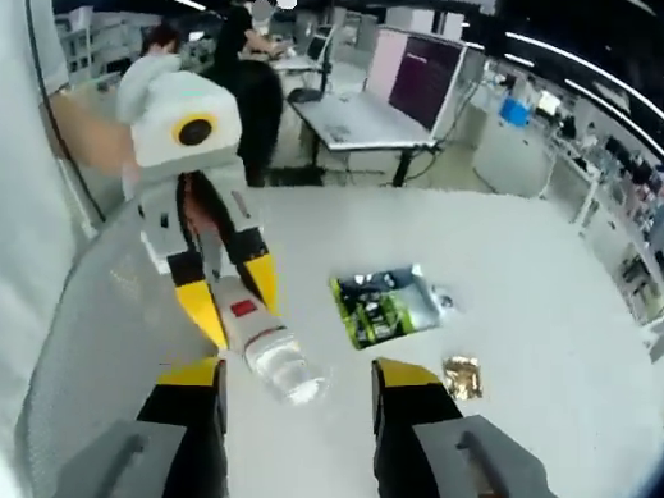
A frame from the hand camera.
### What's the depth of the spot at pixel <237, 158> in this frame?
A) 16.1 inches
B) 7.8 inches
B

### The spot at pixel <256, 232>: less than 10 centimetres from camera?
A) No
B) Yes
A

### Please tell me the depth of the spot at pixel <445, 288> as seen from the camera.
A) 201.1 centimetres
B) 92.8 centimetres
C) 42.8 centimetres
C

